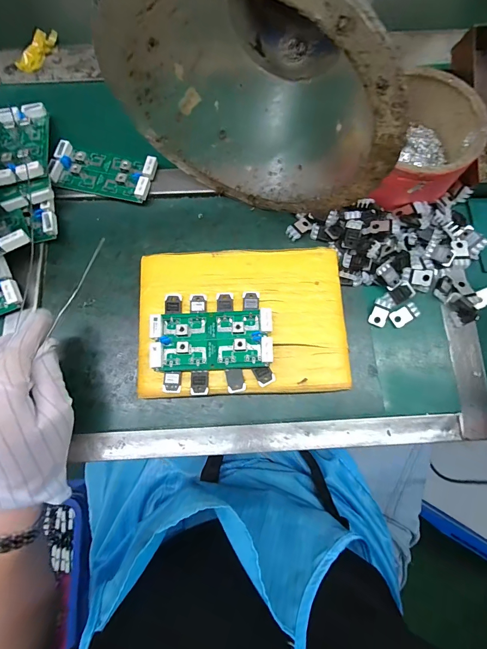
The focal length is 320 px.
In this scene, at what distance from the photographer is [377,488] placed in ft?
1.46

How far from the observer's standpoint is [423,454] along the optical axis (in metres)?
0.46

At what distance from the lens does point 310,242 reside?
1.118 ft

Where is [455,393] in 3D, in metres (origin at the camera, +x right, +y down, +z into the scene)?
(0.200, 0.065, 0.303)

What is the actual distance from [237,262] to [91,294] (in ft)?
0.50

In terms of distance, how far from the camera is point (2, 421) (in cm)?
22.1

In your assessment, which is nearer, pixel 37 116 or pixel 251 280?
pixel 251 280

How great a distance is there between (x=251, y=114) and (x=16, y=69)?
0.989 feet

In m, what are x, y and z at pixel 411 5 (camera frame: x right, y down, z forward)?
(0.244, -0.464, 0.468)

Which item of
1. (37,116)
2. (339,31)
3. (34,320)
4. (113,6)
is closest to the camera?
(339,31)

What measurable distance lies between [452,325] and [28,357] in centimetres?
37.6

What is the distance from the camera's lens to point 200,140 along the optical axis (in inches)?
12.06

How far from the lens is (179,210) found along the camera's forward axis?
34.7 centimetres

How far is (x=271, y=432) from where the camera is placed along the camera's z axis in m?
0.30

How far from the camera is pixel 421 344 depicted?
1.039ft

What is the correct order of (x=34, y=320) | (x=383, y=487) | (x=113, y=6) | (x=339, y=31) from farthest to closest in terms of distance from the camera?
(x=383, y=487) > (x=34, y=320) > (x=113, y=6) > (x=339, y=31)

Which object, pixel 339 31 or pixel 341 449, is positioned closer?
pixel 339 31

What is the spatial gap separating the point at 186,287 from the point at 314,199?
0.480ft

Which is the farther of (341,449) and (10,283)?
(341,449)

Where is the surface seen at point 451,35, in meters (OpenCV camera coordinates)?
(0.250, -0.347, 0.386)

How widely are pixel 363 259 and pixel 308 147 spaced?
0.387 ft

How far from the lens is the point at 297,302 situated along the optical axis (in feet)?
1.03

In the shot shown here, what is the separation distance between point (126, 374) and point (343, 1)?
301 millimetres
